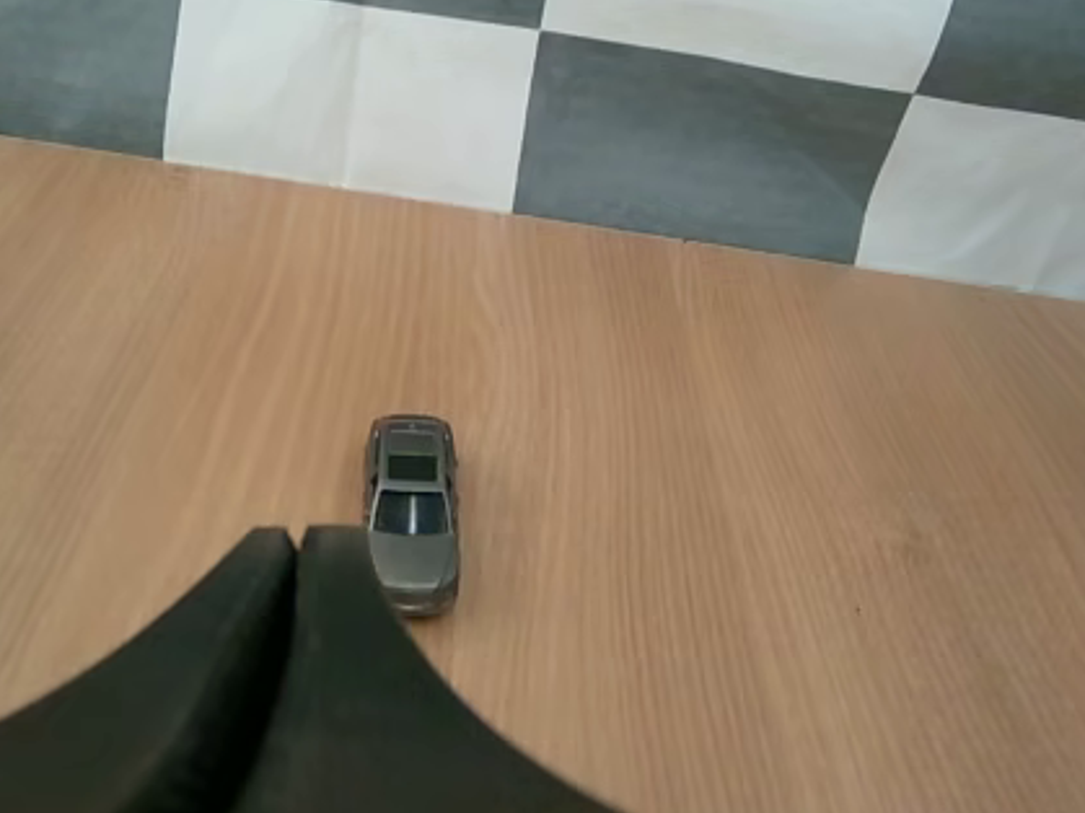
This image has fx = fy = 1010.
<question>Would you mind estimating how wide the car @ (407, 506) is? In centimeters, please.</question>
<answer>2.4 centimeters</answer>
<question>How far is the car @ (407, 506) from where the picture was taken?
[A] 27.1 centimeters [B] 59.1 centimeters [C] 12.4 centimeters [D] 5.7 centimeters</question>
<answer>[A]</answer>
